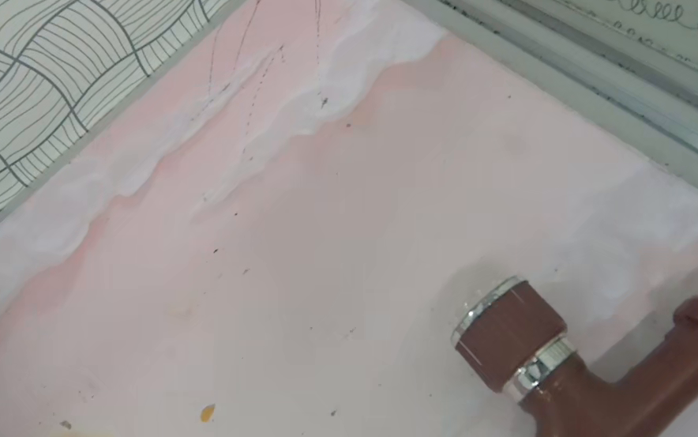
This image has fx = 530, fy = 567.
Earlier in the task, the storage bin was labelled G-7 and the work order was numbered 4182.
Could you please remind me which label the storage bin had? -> G-7
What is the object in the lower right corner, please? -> A brown pipe-like fitting
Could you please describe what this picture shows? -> A brown pipe-like fitting with shiny silver bands is at the lower right, over a pale pink surface with whitish wavy streaks and small specks, with a line-patterned surface at the top left.
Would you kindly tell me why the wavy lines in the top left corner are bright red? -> The wavy lines in the top left corner are actually dark grey, not bright red.
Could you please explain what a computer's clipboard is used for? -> It temporarily holds copied or cut content so that it can be pasted elsewhere.
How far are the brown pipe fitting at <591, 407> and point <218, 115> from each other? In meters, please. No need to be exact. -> Approx. 0.28 metres
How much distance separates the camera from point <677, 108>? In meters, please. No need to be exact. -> Approx. 0.30 metres
